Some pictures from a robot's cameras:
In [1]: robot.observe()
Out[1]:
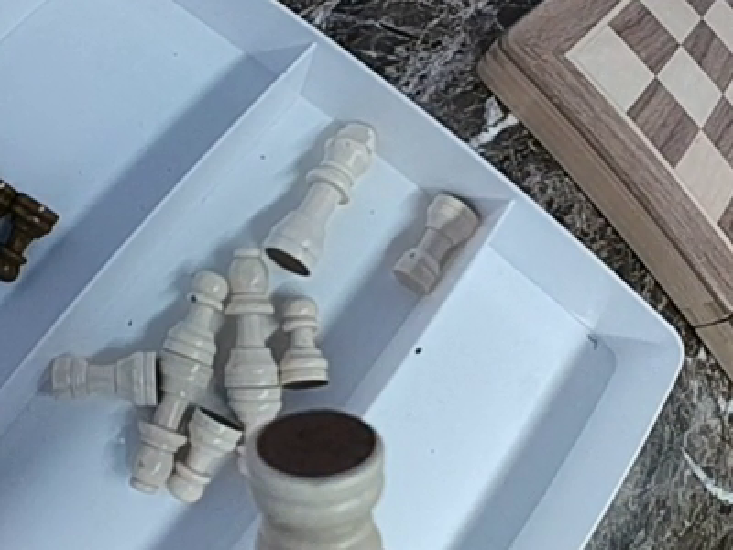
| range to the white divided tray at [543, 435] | 21.5 cm |
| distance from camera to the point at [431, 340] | 21.1 cm |
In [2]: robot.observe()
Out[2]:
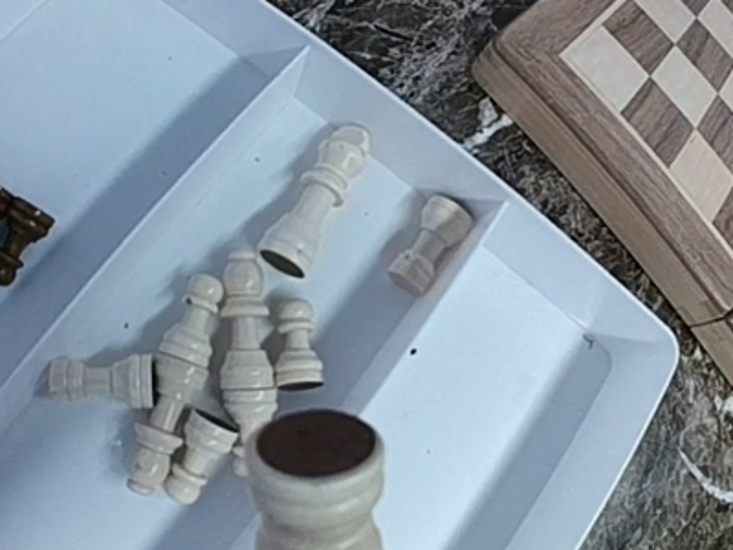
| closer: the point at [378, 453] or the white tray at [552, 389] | the point at [378, 453] |
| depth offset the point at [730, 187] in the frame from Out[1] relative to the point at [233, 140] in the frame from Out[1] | 5.0 cm |
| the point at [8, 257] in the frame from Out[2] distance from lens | 17.2 cm |
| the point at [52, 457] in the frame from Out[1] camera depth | 17.1 cm |
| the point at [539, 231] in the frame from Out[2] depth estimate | 19.9 cm |
